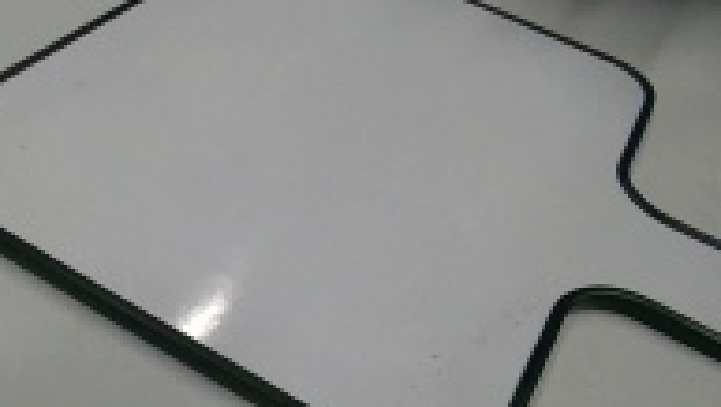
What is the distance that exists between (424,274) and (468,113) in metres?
0.078

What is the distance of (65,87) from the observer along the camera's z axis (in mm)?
224

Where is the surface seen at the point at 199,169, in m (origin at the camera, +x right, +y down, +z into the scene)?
(-0.042, -0.009, 0.211)

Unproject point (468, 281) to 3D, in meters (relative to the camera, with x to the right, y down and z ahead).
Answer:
(0.026, 0.020, 0.204)

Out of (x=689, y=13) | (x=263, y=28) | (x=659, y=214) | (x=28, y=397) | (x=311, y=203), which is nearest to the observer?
(x=28, y=397)

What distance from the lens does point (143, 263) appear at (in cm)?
18.2

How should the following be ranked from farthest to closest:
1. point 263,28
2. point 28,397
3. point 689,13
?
1. point 689,13
2. point 263,28
3. point 28,397

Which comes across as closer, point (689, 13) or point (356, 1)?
point (356, 1)

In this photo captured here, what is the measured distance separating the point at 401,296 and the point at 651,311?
0.214ft

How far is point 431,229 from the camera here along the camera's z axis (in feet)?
0.708

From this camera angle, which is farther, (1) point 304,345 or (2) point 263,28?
(2) point 263,28

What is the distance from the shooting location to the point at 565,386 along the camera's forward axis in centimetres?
18.9

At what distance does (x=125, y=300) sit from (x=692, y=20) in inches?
11.14

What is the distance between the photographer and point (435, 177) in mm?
233

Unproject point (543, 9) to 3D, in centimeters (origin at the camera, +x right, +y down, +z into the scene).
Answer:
(7.0, -7.5, 33.9)

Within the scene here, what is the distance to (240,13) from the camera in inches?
10.88

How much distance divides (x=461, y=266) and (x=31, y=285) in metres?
0.104

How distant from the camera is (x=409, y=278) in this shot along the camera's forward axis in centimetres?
20.0

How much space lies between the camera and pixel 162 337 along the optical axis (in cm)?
16.7

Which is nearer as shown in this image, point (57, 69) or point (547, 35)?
point (57, 69)

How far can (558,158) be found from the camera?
25.6 cm

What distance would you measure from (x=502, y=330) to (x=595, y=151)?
0.092 metres

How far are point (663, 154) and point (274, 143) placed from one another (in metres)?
0.129
